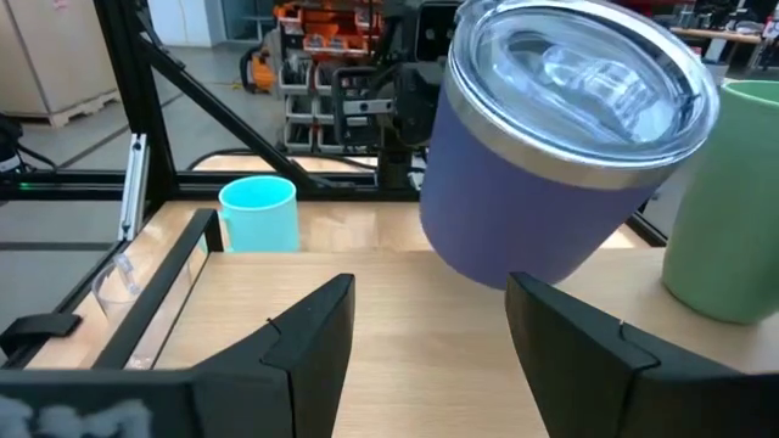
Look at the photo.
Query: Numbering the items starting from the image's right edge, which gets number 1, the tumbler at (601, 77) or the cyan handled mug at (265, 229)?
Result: the tumbler
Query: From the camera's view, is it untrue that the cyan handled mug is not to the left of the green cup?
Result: yes
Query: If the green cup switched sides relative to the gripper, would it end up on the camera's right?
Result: no
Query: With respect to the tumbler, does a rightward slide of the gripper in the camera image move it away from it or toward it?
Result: toward it
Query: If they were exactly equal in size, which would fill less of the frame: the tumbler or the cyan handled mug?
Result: the cyan handled mug
